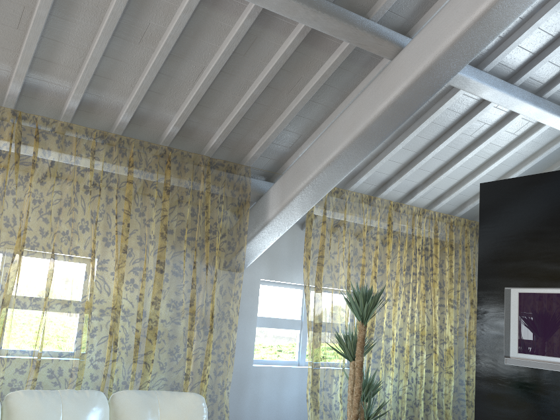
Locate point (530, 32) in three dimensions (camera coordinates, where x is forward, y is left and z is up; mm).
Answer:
(4765, -2009, 1422)

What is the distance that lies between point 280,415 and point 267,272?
5.11ft

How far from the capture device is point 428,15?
4446 mm

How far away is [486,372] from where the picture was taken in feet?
16.9

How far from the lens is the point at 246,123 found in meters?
5.16

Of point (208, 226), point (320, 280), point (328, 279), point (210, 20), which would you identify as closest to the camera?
point (210, 20)

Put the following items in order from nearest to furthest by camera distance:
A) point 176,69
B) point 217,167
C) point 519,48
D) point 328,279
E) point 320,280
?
point 176,69, point 519,48, point 217,167, point 328,279, point 320,280

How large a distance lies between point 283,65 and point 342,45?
0.49 m

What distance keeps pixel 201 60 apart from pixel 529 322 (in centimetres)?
336

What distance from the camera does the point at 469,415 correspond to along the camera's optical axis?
62.0ft

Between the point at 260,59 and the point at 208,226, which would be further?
the point at 208,226

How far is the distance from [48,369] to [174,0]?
23.6 feet

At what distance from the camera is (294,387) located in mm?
6536

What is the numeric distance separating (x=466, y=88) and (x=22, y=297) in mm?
7708

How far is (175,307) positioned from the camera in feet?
34.0

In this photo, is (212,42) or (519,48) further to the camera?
(519,48)

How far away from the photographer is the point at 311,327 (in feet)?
42.2

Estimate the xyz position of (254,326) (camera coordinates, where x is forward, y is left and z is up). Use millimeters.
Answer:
(6323, 280, -1257)

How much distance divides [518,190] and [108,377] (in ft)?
22.9

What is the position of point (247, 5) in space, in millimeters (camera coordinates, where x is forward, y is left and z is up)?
(4111, 228, 1433)

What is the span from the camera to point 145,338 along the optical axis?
31.9ft

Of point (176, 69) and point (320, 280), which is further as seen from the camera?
point (320, 280)

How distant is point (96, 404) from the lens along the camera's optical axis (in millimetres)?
2701
